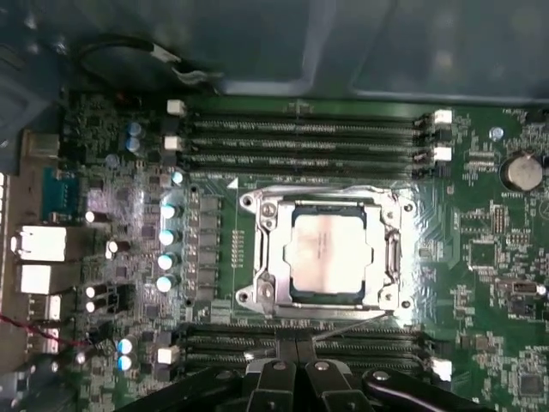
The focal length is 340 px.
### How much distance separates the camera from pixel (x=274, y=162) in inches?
7.9 inches

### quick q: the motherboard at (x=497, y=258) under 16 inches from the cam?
yes

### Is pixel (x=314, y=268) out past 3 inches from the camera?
yes

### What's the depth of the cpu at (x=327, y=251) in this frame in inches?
7.5 inches

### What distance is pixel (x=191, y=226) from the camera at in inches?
7.8 inches

